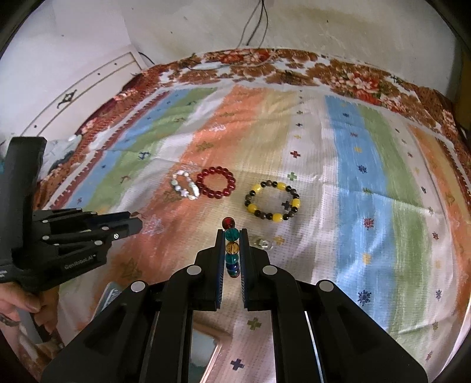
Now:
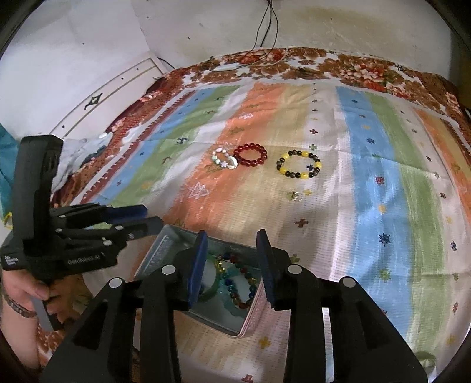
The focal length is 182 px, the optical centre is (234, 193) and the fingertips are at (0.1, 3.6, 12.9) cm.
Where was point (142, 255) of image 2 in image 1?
[97, 298]
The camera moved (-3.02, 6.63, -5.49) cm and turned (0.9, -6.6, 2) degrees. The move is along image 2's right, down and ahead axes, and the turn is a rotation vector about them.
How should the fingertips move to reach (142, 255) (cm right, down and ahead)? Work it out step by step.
In image 1: (97, 298)
Lens distortion: too large to triangulate
Estimated depth ≈ 26.5 cm
Right of the camera ≈ -15.6 cm
Down from the camera ≈ 10.6 cm
Offset = (right, down, depth) − fingertips = (-15.6, 10.6, 26.5) − (0.1, 3.6, 12.9) = (-15.7, 7.0, 13.6) cm
Would closing now pinch that exact spot? no
